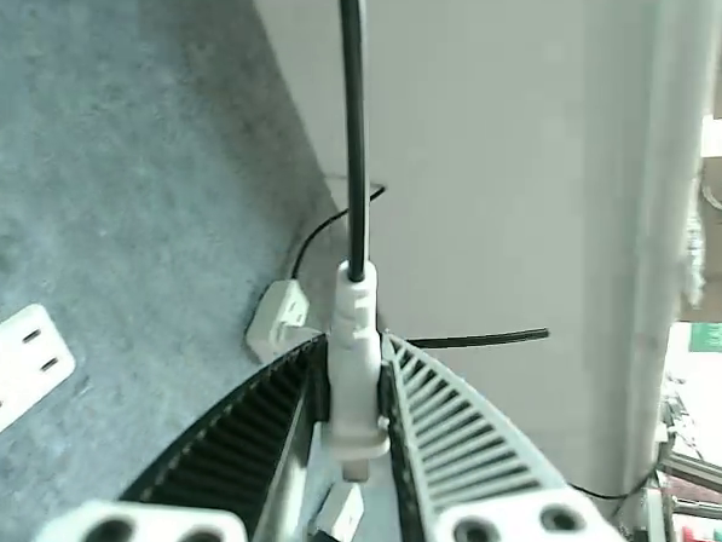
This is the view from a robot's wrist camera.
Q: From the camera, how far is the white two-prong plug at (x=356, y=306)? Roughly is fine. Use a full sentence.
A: The white two-prong plug at (x=356, y=306) appears at a camera distance of 11 cm.
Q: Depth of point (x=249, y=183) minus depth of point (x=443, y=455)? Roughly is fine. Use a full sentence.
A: From the viewpoint, point (x=249, y=183) is farther than point (x=443, y=455) by approximately 28 cm.
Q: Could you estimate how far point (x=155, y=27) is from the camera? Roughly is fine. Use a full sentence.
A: In camera coordinates, point (x=155, y=27) has a depth of 29 cm.
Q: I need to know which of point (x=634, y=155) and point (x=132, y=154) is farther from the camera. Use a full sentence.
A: Of the pair point (x=634, y=155) and point (x=132, y=154), the one farther out is point (x=634, y=155).
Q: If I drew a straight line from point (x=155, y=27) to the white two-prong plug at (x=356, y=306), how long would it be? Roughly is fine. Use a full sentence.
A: The Euclidean distance from point (x=155, y=27) to the white two-prong plug at (x=356, y=306) measures 25 cm.
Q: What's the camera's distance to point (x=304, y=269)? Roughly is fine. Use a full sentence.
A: The camera is separated from point (x=304, y=269) by 43 cm.
